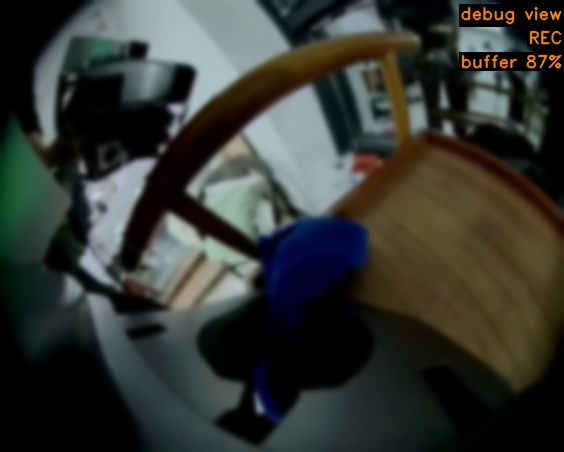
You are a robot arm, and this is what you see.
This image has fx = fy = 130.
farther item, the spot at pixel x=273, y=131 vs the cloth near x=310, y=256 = spot at pixel x=273, y=131
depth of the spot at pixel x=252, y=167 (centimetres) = 65.3
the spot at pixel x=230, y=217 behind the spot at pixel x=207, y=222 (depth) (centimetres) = 42.5
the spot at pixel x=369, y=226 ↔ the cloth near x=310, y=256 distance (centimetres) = 6.2
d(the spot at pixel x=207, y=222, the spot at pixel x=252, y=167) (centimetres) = 64.3
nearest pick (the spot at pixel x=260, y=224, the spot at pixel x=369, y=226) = spot at pixel x=369, y=226
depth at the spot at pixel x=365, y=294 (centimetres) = 8.5
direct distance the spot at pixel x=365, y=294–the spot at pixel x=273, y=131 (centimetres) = 54.0
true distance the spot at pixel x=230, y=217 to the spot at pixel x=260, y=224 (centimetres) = 13.8
